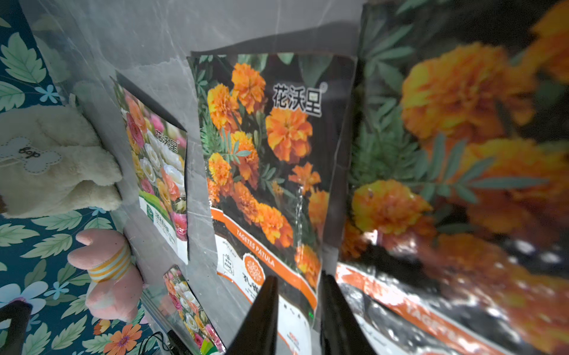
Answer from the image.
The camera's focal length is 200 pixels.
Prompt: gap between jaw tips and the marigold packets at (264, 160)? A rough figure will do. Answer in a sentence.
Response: The separation between the fingertips and the marigold packets at (264, 160) measures 6 cm.

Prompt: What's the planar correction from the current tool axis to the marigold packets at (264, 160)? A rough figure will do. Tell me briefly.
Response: Go 2 cm left and 5 cm up.

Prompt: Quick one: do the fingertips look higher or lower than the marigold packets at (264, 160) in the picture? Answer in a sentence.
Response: In the picture, the fingertips appear lower than the marigold packets at (264, 160).

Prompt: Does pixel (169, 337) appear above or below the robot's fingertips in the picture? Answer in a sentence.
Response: Pixel (169, 337) appears below the robot's fingertips in the picture.

